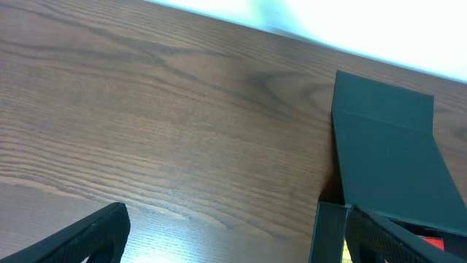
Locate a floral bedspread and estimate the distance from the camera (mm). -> No floral bedspread in view.
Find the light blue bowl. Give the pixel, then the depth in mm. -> Light blue bowl not visible.
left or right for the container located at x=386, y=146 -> Right.
